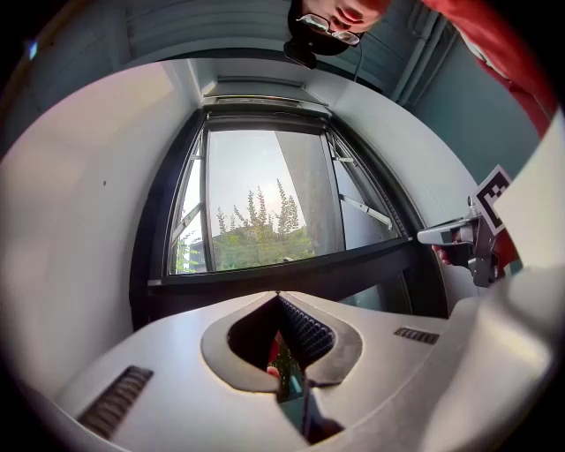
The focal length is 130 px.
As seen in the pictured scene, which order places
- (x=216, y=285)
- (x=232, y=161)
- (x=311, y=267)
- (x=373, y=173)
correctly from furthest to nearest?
(x=232, y=161) > (x=373, y=173) > (x=311, y=267) > (x=216, y=285)

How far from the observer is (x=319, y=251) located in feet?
2.249

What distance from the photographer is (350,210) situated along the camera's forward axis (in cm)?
62.6

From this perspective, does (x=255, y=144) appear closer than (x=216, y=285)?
No

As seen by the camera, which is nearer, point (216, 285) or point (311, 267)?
point (216, 285)

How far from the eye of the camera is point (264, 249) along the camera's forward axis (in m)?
0.610

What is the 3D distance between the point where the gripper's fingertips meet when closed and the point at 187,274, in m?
0.200

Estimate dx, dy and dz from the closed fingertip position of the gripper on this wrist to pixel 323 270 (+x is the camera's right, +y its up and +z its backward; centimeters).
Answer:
(7.6, -3.5, -14.2)

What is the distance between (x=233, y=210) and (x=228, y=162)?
23.8 centimetres

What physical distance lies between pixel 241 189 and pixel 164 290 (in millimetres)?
500

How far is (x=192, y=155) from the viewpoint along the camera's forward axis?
0.417 metres

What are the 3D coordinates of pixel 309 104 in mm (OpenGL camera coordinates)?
(227, 975, -838)

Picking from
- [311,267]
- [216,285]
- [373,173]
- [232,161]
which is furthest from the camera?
[232,161]

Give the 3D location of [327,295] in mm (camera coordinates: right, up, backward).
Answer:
(92, -136, -237)

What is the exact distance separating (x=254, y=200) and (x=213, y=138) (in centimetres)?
40.6

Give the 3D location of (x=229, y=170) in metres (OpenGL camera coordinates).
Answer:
(-0.244, 0.262, -0.580)

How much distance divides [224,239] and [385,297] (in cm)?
74.4

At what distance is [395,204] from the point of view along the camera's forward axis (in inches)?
15.44

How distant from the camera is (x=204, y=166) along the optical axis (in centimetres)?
52.9

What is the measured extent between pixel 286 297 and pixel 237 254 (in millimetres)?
527

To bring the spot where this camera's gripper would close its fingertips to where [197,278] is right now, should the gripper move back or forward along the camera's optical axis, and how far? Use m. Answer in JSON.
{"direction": "forward", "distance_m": 0.093}

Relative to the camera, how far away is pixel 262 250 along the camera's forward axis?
60.8cm

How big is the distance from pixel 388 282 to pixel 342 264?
38.1 centimetres

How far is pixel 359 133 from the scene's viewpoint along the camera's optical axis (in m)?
0.524

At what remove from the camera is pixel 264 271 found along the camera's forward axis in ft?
0.737

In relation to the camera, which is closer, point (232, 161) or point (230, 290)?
point (230, 290)

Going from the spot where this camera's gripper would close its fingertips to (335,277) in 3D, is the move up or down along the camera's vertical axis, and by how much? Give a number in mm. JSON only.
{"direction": "down", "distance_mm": 52}
